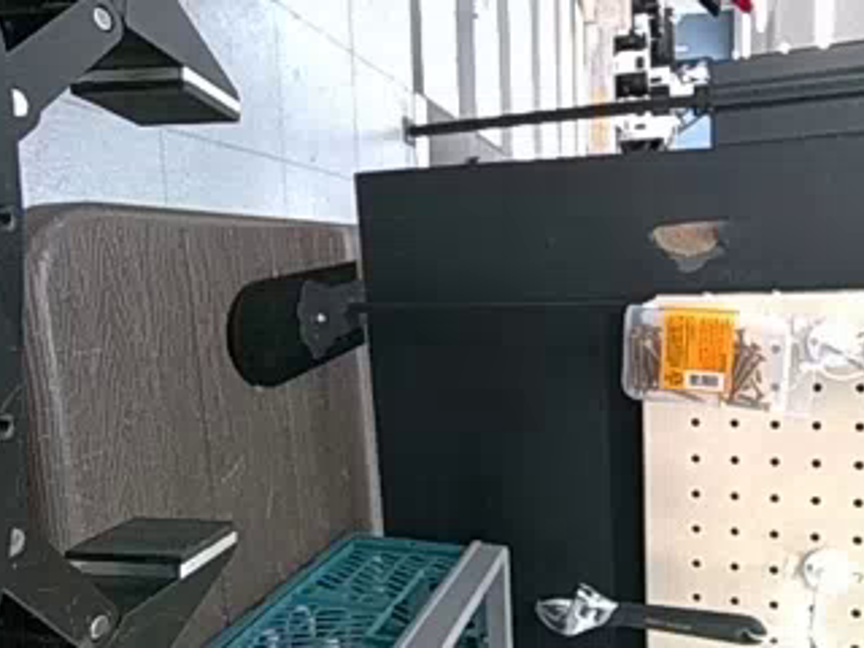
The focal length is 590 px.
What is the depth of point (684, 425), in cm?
46.0
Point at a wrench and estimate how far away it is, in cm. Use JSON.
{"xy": [657, 619], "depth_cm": 38.7}
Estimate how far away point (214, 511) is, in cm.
38.4
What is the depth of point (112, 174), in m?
0.865
